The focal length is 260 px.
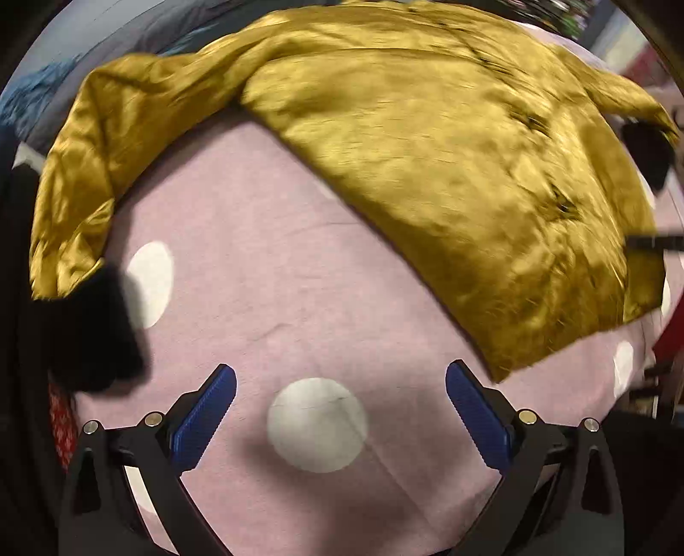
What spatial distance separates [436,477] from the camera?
0.496 feet

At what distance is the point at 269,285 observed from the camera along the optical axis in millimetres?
181

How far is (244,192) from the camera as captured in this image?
195 millimetres

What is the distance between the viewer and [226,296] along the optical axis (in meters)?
0.179

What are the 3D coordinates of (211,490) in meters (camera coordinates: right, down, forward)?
(-0.104, 0.159, 0.147)

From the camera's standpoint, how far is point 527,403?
163 mm

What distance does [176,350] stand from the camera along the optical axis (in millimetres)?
170

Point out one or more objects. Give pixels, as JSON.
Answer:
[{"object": "shiny mustard-gold garment", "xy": [428, 171]}]

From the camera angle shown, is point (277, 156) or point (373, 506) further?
point (277, 156)

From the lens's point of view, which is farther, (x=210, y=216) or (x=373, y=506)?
(x=210, y=216)

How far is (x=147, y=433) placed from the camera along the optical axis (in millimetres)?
54

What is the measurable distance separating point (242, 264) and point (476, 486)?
25.6cm

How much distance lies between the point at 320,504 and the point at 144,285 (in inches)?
8.89

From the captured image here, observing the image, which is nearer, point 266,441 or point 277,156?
point 266,441

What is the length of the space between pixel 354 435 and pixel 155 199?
0.872 ft

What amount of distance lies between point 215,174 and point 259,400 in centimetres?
18.9

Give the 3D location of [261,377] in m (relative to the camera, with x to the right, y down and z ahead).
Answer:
(-0.054, 0.058, 0.168)

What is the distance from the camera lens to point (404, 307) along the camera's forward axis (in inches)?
7.04
